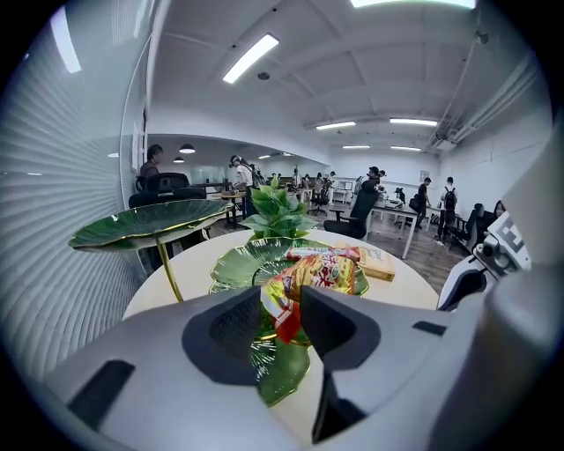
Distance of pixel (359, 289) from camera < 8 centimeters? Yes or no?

No.

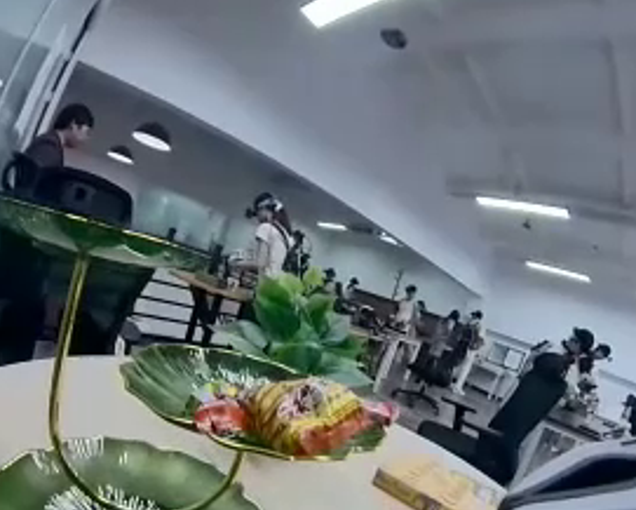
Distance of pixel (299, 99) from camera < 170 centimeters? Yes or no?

No.

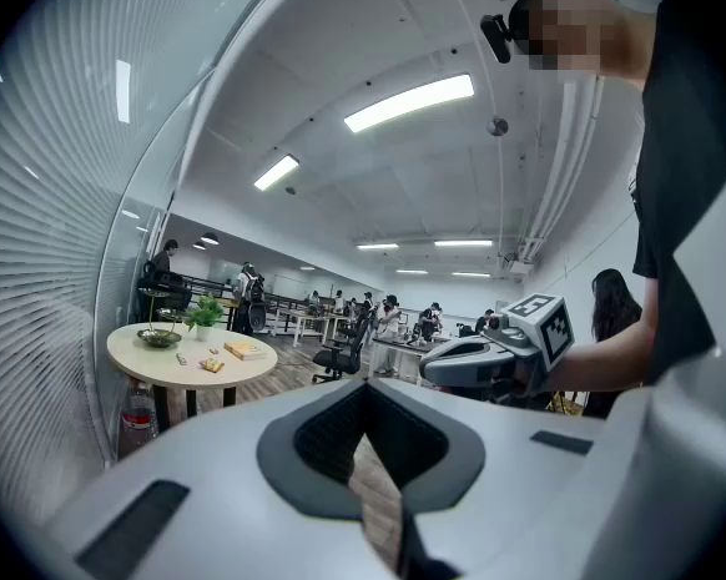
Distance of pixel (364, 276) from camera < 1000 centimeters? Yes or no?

Yes.

